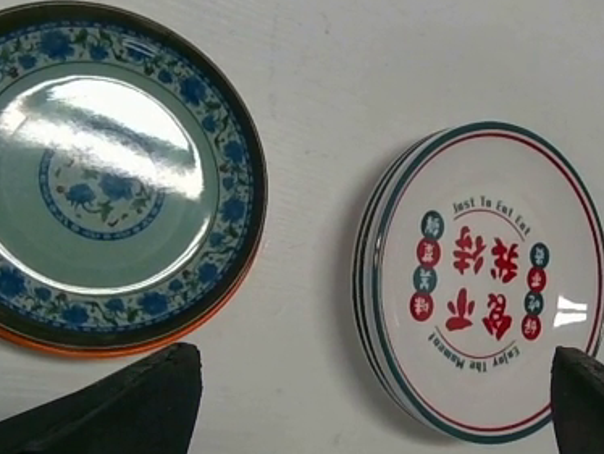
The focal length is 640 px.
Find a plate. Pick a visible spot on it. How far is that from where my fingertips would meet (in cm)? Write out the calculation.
Where the fingertips would meet: pixel (372, 360), depth ~ 14.9 cm
Plate: pixel (78, 157), depth ~ 28.1 cm
Ahead = object depth - fingertip depth = 28.1 - 14.9 = 13.2 cm
Right of the fingertips ~ -13.6 cm
Down from the fingertips ~ -7.5 cm
Total distance = sqrt(ahead**2 + right**2 + down**2) = sqrt(13.2**2 + (-13.6)**2 + (-7.5)**2) = 20.4 cm
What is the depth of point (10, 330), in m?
0.263
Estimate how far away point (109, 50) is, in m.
0.282
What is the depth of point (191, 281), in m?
0.307
